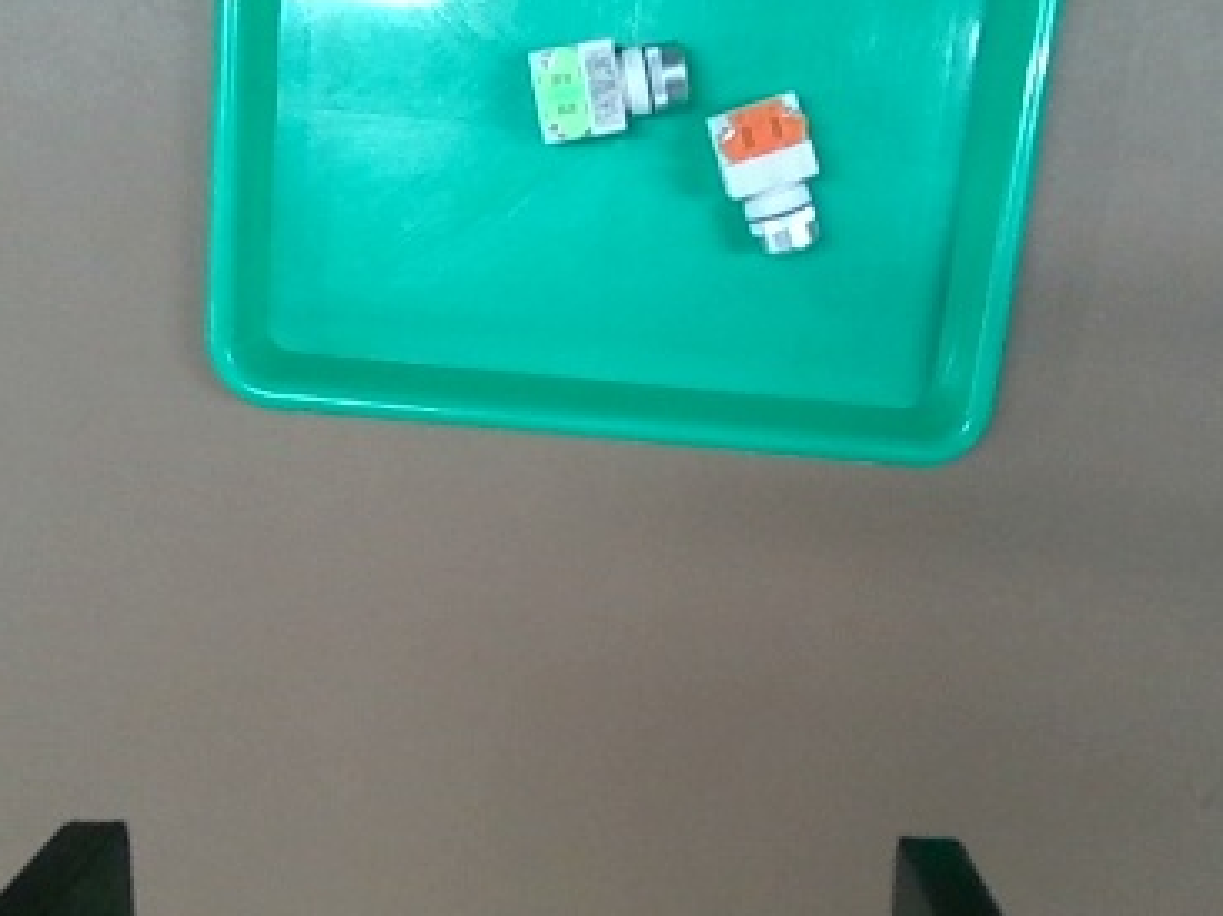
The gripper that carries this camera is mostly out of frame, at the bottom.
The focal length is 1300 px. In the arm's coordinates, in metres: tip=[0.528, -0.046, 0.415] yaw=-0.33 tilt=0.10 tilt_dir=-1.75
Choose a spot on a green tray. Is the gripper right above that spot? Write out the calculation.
Green tray: pixel (419, 259)
Going straight down, the gripper lands at: (556, 387)
Gap right in the picture ≈ -0.057 m
Gap up in the picture ≈ 0.056 m
Picture right, in the arm's axes = (cos(yaw), sin(yaw)) = (cos(-0.33), sin(-0.33)) = (0.946, -0.324)
Picture up, in the arm's axes = (-sin(yaw), cos(yaw)) = (0.324, 0.946)
Move = gap right · picture right + gap up · picture up = -0.057 · (0.946, -0.324) + 0.056 · (0.324, 0.946) = (-0.036, 0.071) m
New position = tip + move = (0.528, -0.046) + (-0.036, 0.071) = (0.492, 0.025) m
Distance to move = √((-0.036)² + 0.071²) = 0.080 m
Lined up (within 0.02 m)? 0.080 ≥ 0.02, so no
